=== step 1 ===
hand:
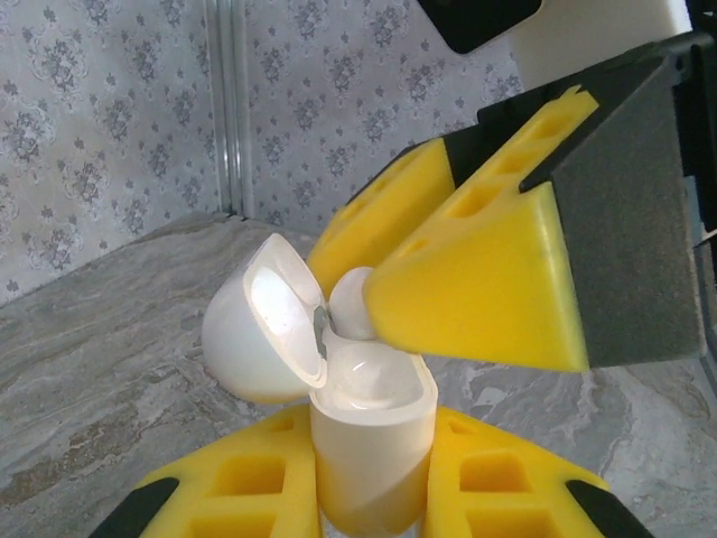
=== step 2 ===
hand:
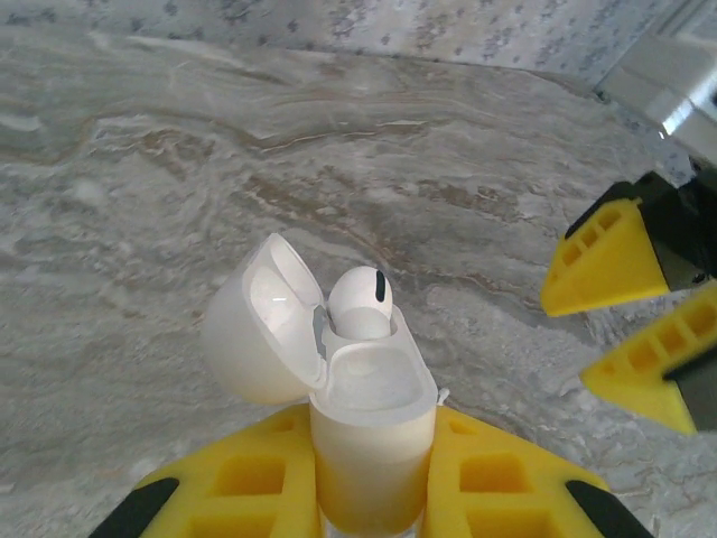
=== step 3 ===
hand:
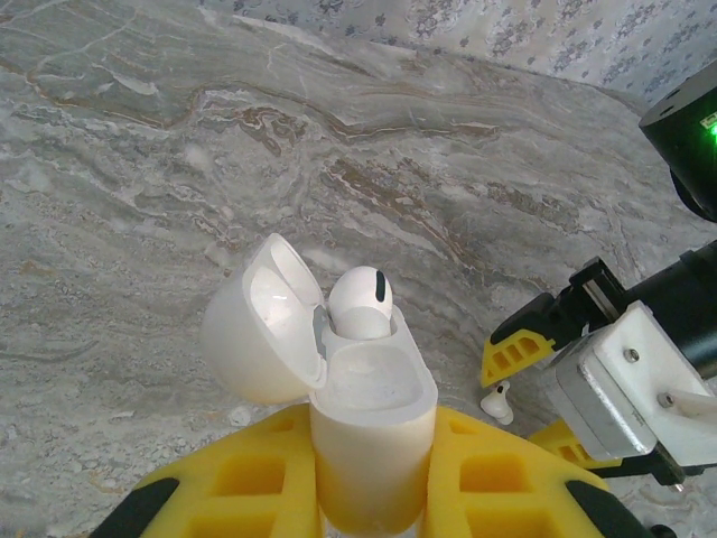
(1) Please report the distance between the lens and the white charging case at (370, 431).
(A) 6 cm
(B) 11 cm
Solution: A
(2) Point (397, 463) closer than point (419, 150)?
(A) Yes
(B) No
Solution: A
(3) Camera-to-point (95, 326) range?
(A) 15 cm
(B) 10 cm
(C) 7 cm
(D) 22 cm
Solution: D
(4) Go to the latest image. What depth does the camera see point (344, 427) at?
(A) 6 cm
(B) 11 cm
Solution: A
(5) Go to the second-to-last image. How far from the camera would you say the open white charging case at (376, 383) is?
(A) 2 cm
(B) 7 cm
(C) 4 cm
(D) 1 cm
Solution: B
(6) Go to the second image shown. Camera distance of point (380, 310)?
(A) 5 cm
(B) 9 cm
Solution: B
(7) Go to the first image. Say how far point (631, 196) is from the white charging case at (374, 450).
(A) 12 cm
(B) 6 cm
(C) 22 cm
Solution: B
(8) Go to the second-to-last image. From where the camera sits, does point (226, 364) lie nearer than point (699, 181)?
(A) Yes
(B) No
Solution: A
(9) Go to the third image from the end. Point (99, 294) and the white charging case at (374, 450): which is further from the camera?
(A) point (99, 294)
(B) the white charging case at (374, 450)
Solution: A
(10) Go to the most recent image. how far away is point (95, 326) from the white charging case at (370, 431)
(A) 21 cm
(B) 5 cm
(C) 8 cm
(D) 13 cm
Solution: A
